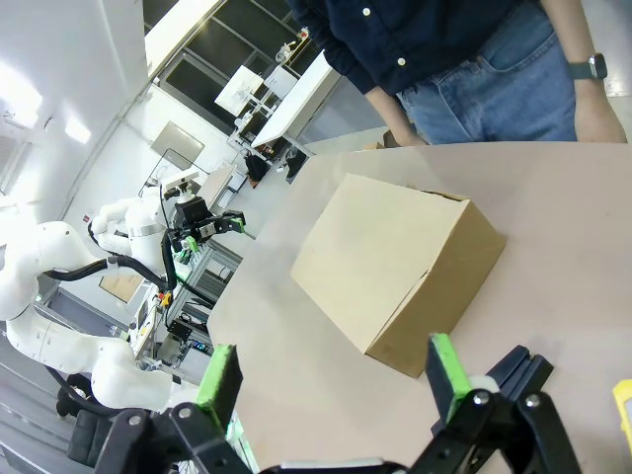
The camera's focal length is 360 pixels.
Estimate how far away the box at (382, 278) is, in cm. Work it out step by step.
True size ≈ 18.1 cm
Endpoints: (346, 336), (436, 194)
Apparent size = √((436 - 346)² + (336 - 194)²) = 168 px
Depth = focal length · true size / apparent size = 360 · 18.1 / 168 = 38.8 cm
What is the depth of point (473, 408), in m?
0.09
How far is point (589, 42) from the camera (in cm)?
31.2
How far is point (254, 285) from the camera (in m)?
0.87
